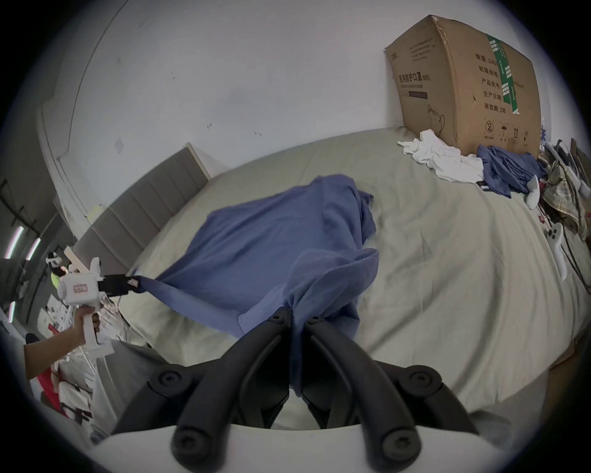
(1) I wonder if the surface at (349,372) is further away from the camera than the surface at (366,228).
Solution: no
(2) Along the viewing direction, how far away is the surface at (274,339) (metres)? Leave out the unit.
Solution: 0.074
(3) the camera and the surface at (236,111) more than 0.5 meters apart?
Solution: yes
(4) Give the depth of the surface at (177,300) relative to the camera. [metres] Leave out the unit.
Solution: 0.269
